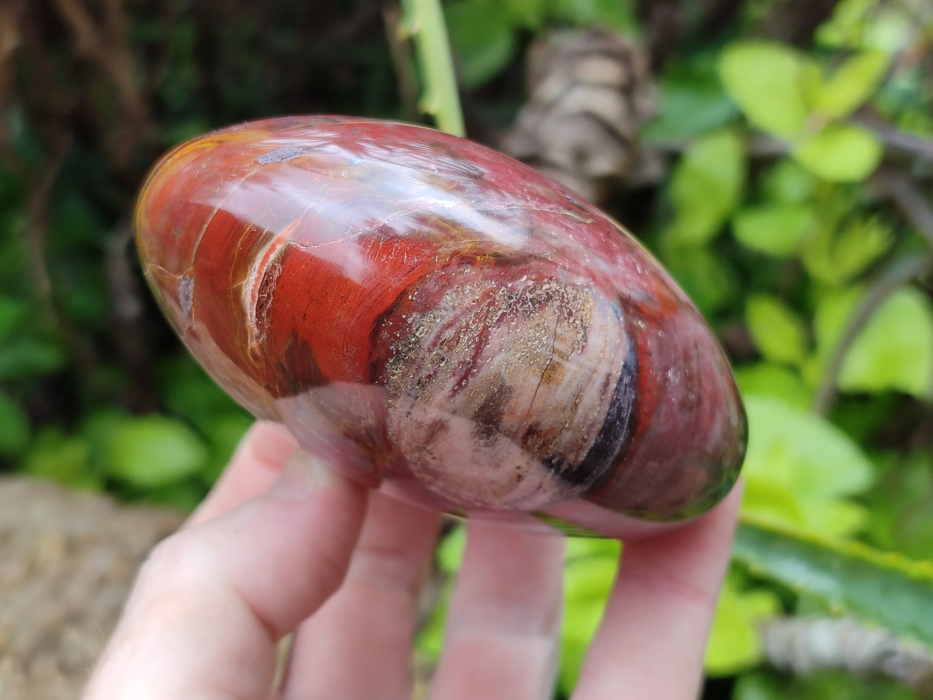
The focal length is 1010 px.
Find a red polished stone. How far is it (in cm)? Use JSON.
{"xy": [439, 322], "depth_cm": 16.2}
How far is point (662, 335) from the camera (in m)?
0.168
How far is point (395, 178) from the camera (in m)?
0.166
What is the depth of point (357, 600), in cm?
24.2
